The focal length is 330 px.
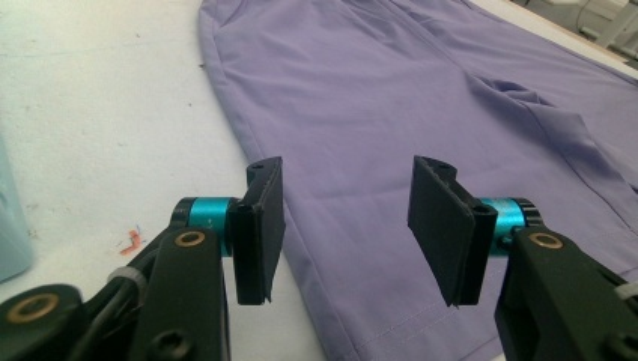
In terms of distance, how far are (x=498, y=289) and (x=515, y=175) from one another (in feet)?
0.313

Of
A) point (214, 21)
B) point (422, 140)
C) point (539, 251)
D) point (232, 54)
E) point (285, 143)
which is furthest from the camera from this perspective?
point (214, 21)

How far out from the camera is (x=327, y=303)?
0.133 metres

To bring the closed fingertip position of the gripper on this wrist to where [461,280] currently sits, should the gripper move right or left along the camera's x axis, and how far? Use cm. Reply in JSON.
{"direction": "right", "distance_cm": 2.4}

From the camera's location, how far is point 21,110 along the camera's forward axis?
166 mm

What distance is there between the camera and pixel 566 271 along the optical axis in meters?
0.061

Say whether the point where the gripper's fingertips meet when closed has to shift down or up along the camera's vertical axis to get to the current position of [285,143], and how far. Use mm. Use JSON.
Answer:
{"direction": "up", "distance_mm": 29}

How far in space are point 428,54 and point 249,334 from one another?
0.959ft

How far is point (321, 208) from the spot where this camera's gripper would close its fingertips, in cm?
5.2

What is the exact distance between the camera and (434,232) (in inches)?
3.58

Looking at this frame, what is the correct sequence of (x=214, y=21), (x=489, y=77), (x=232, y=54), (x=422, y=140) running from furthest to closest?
(x=489, y=77), (x=214, y=21), (x=232, y=54), (x=422, y=140)

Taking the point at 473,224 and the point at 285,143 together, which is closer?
the point at 473,224

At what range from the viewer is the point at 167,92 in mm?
198

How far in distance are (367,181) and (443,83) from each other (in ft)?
0.487

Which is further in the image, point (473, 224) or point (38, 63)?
point (38, 63)

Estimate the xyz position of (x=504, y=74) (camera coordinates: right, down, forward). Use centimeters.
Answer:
(18.2, -10.4, 31.9)

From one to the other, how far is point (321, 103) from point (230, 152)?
78 millimetres

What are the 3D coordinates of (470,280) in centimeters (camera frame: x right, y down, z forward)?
(3.6, 2.4, 7.7)

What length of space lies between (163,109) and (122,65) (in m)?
0.052

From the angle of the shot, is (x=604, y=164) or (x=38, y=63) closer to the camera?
(x=38, y=63)

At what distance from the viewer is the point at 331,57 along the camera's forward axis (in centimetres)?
26.8

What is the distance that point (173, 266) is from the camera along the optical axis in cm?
6.1

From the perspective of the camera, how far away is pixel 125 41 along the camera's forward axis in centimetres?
22.5

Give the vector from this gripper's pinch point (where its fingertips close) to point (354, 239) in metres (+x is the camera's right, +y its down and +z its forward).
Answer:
(0.007, 0.021, 0.043)

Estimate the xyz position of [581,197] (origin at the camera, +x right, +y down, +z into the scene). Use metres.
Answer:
(0.173, 0.012, 0.214)

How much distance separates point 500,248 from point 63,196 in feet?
0.543

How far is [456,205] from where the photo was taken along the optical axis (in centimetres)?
7.9
